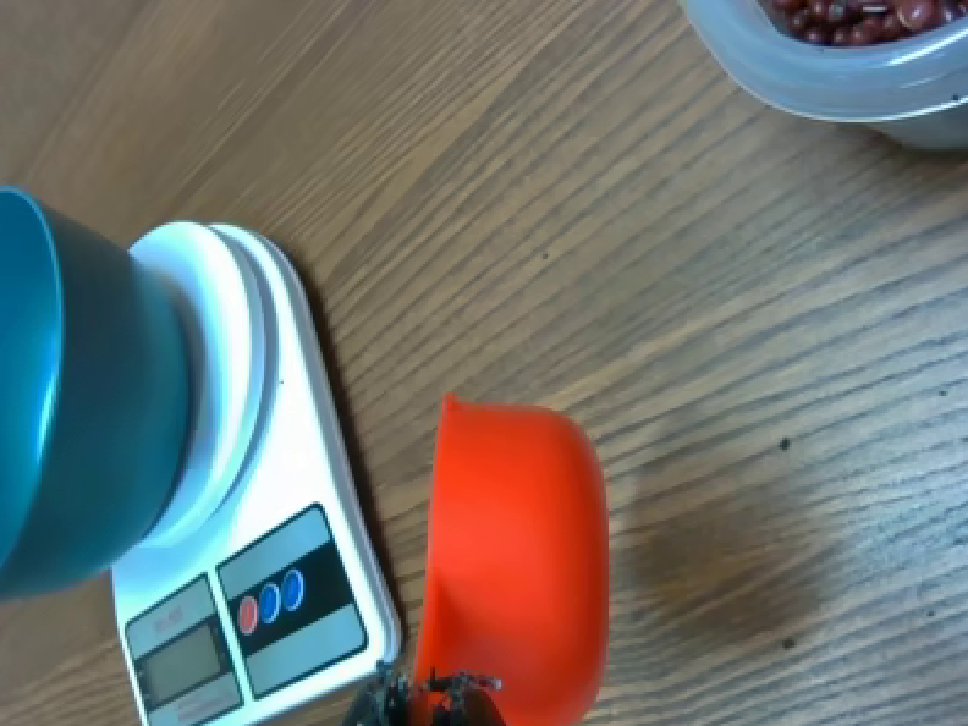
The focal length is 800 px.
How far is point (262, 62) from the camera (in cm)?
39.2
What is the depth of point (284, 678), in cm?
29.7
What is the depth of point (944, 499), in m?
0.185
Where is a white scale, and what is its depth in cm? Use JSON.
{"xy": [253, 602], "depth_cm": 30.8}
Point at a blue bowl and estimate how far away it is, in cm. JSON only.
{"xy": [64, 436], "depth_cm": 25.9}
